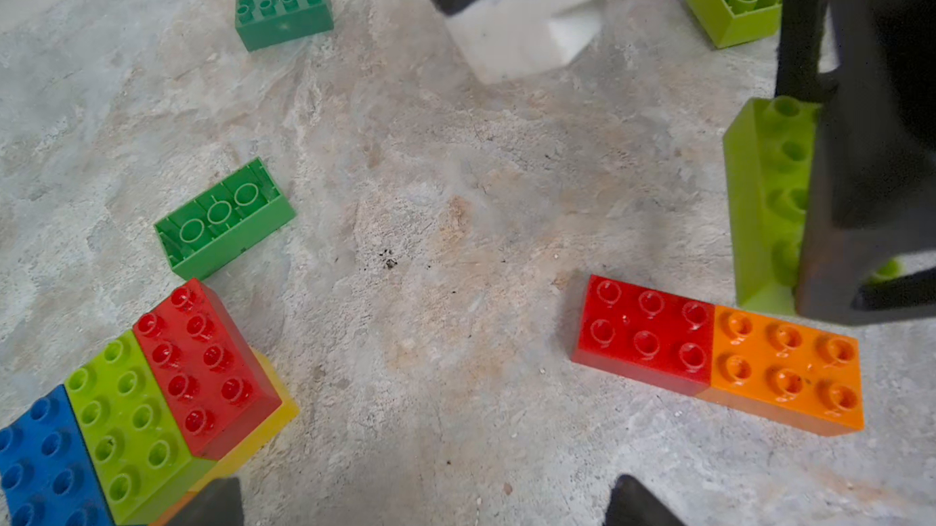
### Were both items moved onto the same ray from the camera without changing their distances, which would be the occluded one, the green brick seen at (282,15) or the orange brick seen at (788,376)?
The green brick.

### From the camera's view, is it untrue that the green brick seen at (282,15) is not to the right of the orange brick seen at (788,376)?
No.

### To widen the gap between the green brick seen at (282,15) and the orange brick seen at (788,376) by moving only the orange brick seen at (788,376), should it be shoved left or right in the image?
Right.

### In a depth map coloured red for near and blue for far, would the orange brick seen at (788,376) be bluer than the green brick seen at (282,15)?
No.

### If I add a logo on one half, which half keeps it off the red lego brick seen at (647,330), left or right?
Left.

